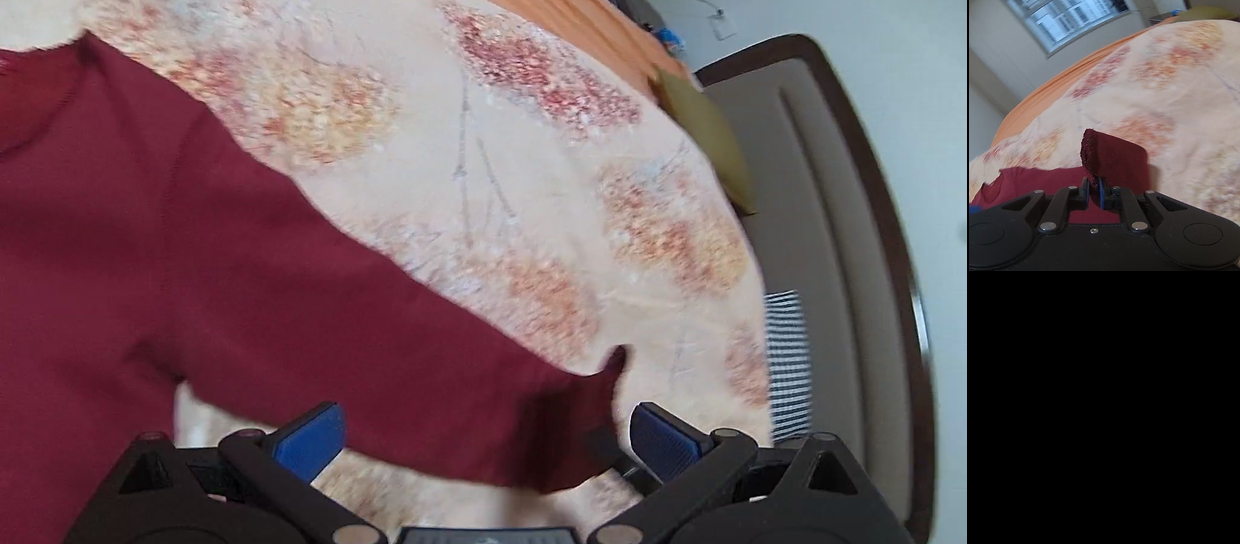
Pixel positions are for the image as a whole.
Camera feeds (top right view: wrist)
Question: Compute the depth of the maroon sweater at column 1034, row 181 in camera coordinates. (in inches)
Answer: About 13.7 in

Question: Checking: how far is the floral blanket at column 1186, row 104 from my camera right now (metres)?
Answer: About 0.273 m

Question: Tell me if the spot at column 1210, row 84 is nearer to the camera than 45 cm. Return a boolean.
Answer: True

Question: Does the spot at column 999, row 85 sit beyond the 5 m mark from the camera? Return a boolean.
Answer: False

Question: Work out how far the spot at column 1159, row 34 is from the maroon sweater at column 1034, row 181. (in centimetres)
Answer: About 52.2 cm

